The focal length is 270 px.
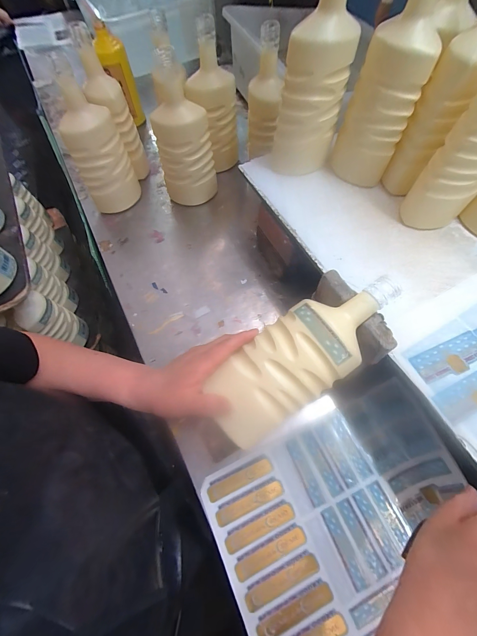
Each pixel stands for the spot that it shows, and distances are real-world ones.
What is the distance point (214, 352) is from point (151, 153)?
0.594 m

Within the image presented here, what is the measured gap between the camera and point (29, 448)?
23.1 centimetres

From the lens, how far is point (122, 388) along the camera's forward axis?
0.323 metres

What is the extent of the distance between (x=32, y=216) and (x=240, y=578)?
904 mm

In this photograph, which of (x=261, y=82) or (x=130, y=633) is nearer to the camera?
(x=130, y=633)

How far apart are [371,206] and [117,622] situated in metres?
0.566

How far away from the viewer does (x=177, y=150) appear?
0.486 m

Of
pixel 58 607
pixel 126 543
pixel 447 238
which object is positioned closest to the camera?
pixel 58 607

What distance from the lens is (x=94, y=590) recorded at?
197mm

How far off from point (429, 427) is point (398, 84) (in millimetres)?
436

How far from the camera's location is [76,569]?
0.642 feet

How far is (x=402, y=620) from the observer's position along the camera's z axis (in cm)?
20.7

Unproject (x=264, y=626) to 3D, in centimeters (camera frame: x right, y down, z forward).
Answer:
(3.0, 34.8, 30.4)

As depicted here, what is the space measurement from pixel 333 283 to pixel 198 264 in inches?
11.28

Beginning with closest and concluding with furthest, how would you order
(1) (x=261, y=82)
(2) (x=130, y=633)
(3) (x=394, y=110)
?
(2) (x=130, y=633), (3) (x=394, y=110), (1) (x=261, y=82)

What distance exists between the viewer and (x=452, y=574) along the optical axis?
8.00 inches

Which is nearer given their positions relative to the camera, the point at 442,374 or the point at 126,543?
the point at 126,543

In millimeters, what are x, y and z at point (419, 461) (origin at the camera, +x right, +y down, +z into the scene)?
(234, 186, 349)

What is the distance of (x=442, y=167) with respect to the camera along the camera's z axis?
34.1 centimetres

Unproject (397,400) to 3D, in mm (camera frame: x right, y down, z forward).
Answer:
(223, 116, 377)

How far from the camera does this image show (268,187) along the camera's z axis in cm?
45.9

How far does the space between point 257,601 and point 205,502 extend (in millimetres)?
117

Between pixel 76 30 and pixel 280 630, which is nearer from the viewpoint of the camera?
pixel 280 630
